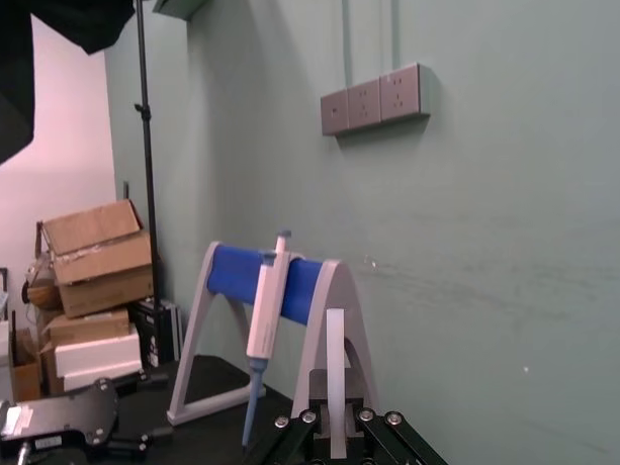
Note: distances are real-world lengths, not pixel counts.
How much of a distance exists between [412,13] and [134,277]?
5.023 ft

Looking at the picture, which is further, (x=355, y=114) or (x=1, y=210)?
(x=1, y=210)

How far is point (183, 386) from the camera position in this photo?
0.600 meters

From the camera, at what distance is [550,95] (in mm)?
576

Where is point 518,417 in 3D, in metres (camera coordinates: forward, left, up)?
(0.641, -0.340, -0.303)

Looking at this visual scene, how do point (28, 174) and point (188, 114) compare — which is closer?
point (188, 114)

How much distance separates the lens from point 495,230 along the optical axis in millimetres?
649

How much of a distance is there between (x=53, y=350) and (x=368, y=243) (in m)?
1.426

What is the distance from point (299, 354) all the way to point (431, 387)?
0.402 meters

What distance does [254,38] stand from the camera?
1.143 meters

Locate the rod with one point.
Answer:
[335, 377]

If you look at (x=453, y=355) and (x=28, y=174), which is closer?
(x=453, y=355)

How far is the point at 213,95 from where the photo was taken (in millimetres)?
1359

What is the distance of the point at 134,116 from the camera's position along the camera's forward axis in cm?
208.7

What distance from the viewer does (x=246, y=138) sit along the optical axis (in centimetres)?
121.6

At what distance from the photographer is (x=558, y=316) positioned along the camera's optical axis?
58.4cm

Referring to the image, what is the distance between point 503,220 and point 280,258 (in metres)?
0.398

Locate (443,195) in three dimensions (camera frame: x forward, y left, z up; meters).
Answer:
(0.719, -0.241, 0.067)
